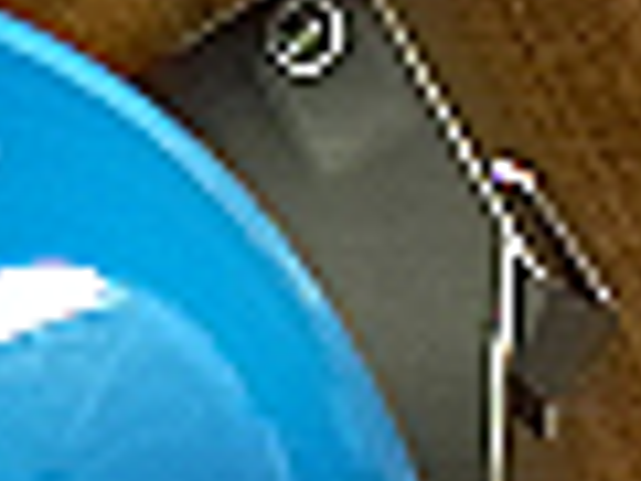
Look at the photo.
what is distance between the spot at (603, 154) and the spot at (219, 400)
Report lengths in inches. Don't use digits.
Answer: Thirty inches.
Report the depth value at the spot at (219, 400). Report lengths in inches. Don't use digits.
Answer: Seven inches.
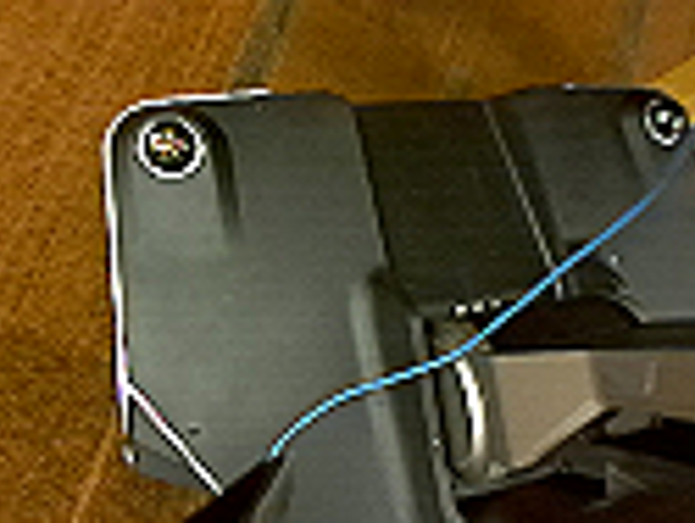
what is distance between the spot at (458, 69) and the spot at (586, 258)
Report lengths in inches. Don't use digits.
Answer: Nineteen inches.
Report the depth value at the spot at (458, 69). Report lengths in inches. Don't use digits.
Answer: Thirty-four inches.
